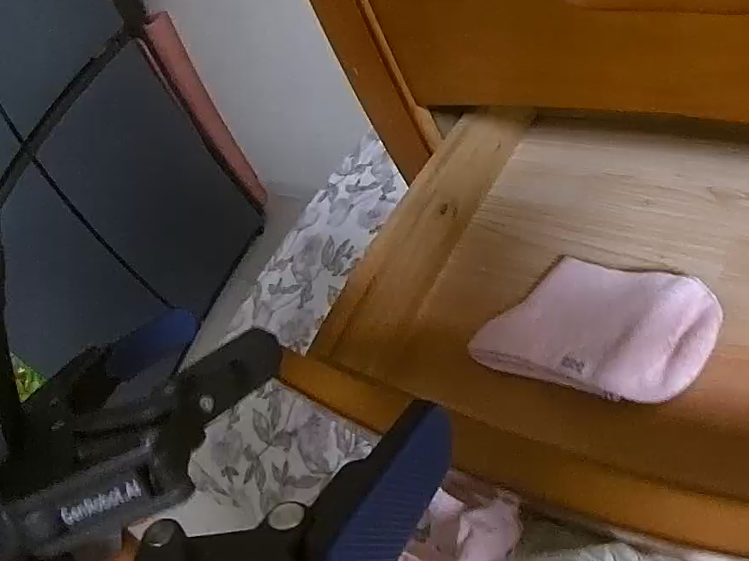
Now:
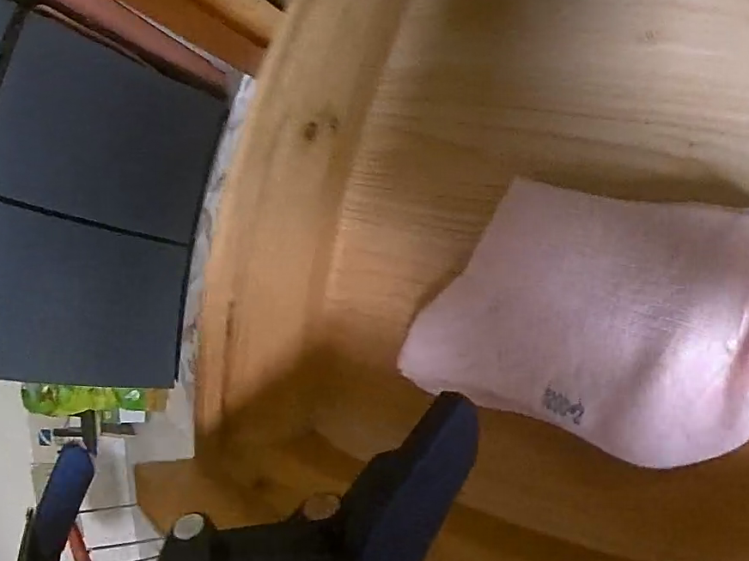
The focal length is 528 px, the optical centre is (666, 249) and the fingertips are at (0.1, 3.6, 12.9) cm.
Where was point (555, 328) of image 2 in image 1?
[574, 327]
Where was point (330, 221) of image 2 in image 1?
[435, 269]
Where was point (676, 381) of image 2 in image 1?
[638, 352]
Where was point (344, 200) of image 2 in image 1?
[446, 260]
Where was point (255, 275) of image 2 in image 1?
[391, 272]
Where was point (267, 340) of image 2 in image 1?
[380, 317]
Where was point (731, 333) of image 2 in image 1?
[670, 329]
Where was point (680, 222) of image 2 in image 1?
[650, 283]
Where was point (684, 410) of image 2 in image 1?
[641, 373]
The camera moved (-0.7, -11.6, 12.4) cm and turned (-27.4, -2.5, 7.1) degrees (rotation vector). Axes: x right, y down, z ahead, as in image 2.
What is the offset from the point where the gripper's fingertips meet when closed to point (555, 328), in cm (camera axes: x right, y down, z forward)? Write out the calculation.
Same point in image 1: (574, 327)
Lens distortion: small
Without the rotation = (574, 327) rotated by (27.4, 2.5, -7.1) degrees = (589, 78)
Disparity in y = 78 - 328 = -250 px
Pixels from centre = 78 - 249 = -171 px
Depth = (focal length × move down - pixels from centre × move ahead) / disparity = (528 × (-11.6) - (-171) × 12.4) / (-250) = (-6124.8 - (-2120.4)) / (-250) = -4004.4 / (-250) = 16.0 cm
Right of the camera = (x - centre x) × depth / focal length = (555 - 666) × 16.0 / 528 = -3.4 cm
Down from the camera = (y - centre y) × depth / focal length = (328 - 249) × 16.0 / 528 = 2.4 cm
From the fingertips = (right, down, depth) - fingertips = (-3.4, 2.4, 16.0) - (0.1, 3.6, 12.9) = (-3.5, -1.2, 3.1) cm
If I closed now, would that point be between the fingertips? no
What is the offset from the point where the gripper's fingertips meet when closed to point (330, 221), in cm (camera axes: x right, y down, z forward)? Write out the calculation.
Same point in image 1: (435, 269)
Lens distortion: large, but it mostly cancels out here
Without the rotation = (435, 269) rotated by (27.4, 2.5, -7.1) degrees = (431, 34)
Disparity in y = 34 - 221 = -187 px
Pixels from centre = 34 - 249 = -215 px
Depth = (focal length × move down - pixels from centre × move ahead) / disparity = (528 × (-11.6) - (-215) × 12.4) / (-187) = (-6124.8 - (-2666)) / (-187) = -3458.8 / (-187) = 18.5 cm
Right of the camera ≈ -13.8 cm
Down from the camera ≈ -1.1 cm
From the fingertips = (right, down, depth) - fingertips = (-13.8, -1.1, 18.5) - (0.1, 3.6, 12.9) = (-13.9, -4.7, 5.6) cm
If I closed now, would that point be between the fingertips? no
